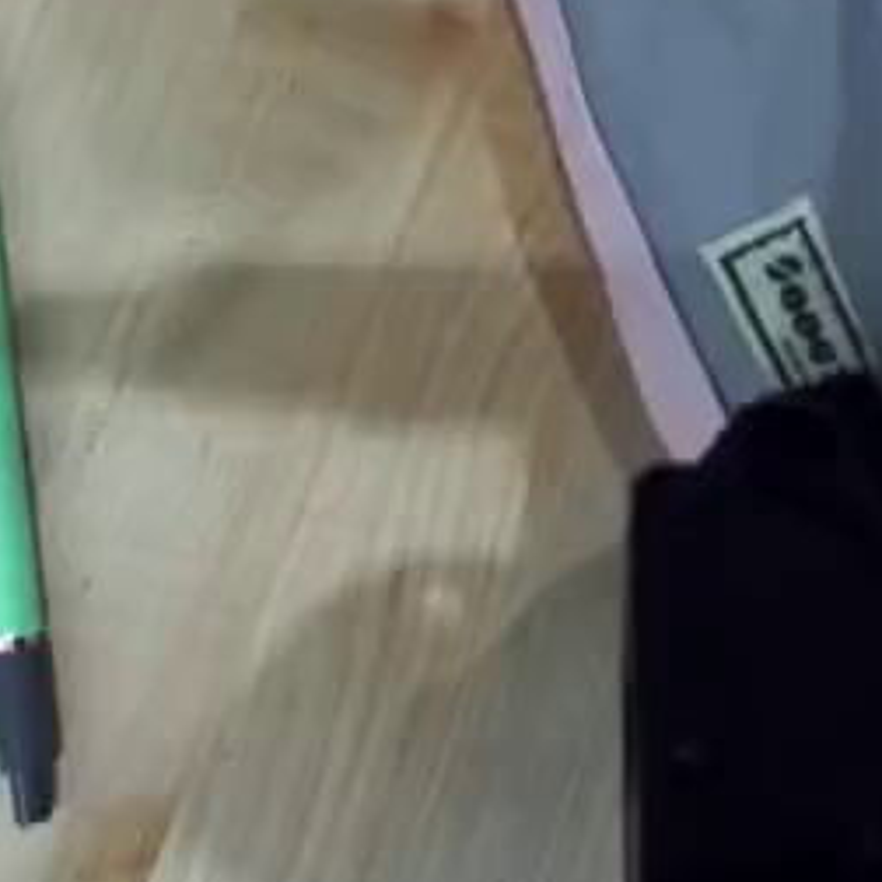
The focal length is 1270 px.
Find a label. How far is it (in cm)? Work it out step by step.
Pixel: (771, 267)
Endpoints: (744, 328), (838, 281)
Apparent size = sqrt((838 - 744)^2 + (328 - 281)^2) = 105 px
Real size: about 1.6 cm
Distance from the camera = focal length * real size / apparent size = 1270 * 1.6 / 105 = 19.4 cm
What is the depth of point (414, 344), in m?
0.255
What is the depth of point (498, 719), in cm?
25.0
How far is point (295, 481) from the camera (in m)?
0.249
